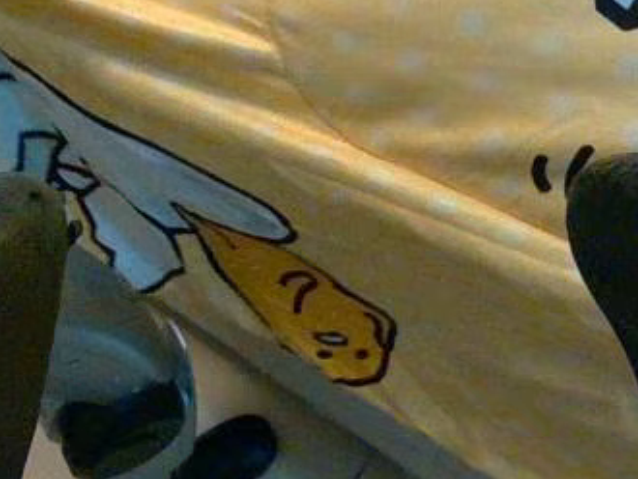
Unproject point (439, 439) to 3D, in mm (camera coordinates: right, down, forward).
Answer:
(68, 112, 462)

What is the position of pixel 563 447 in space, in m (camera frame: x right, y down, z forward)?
(0.109, 0.092, 0.369)

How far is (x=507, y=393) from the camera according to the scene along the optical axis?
0.379 m

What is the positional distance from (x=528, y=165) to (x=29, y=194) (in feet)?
0.804

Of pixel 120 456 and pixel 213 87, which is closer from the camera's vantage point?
pixel 213 87

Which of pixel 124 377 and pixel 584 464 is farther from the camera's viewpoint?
pixel 124 377

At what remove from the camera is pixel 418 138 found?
1.080ft

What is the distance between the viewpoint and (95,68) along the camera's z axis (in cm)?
40.8

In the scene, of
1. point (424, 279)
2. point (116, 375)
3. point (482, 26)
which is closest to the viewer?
point (482, 26)

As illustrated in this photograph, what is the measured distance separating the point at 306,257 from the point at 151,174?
0.104 m

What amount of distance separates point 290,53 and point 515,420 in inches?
8.00

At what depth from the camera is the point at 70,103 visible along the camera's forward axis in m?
0.432

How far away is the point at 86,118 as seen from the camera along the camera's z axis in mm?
435

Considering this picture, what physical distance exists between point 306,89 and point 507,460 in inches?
8.56

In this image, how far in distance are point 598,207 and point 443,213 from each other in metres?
0.234

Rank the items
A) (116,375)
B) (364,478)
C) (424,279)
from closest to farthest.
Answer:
1. (424,279)
2. (116,375)
3. (364,478)

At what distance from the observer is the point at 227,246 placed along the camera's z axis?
464 millimetres

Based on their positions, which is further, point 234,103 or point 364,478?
point 364,478

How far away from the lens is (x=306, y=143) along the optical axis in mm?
358

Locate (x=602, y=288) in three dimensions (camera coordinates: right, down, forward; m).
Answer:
(0.036, 0.006, 0.102)

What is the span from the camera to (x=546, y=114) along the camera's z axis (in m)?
0.297

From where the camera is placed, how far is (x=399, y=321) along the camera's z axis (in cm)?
40.4

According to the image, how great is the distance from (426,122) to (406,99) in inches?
0.50
